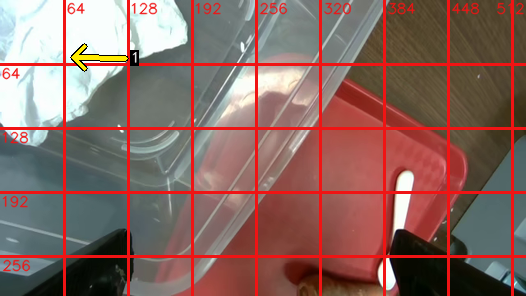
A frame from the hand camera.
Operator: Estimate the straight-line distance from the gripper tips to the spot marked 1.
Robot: approx. 128 millimeters
